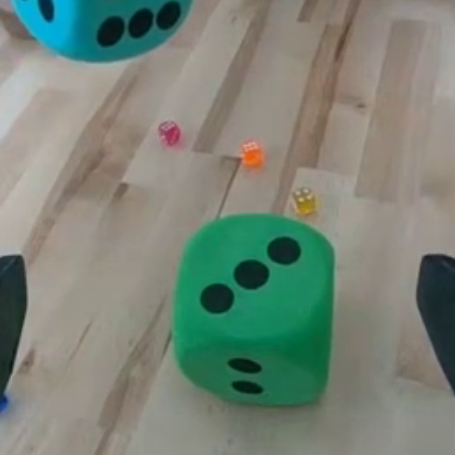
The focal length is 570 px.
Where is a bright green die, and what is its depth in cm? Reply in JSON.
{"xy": [253, 305], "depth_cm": 27.4}
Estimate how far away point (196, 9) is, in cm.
60.1
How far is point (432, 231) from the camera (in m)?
0.37
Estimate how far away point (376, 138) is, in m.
0.44
